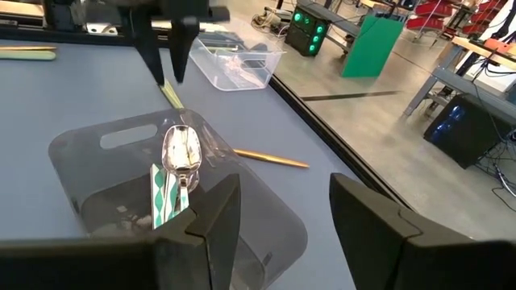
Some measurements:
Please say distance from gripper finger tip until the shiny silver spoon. 0.182 m.
